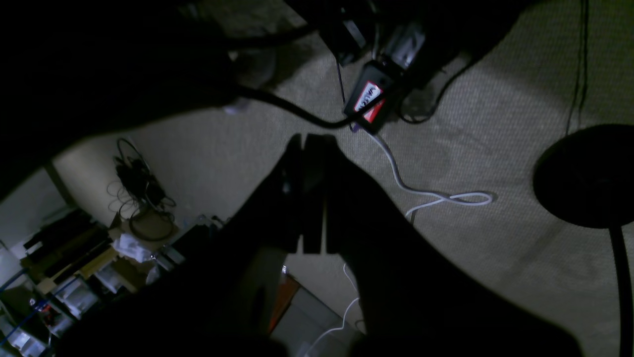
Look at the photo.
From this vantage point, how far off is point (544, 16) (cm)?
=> Roughly 40.0 cm from the viewpoint.
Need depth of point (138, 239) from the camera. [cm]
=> About 157.6 cm.
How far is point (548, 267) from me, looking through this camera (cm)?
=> That's 62.7 cm.
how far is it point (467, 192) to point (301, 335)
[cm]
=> Around 109.1 cm.
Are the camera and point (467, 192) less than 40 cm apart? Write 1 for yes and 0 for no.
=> 0
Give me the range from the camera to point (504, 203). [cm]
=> Estimated at 59.3 cm.
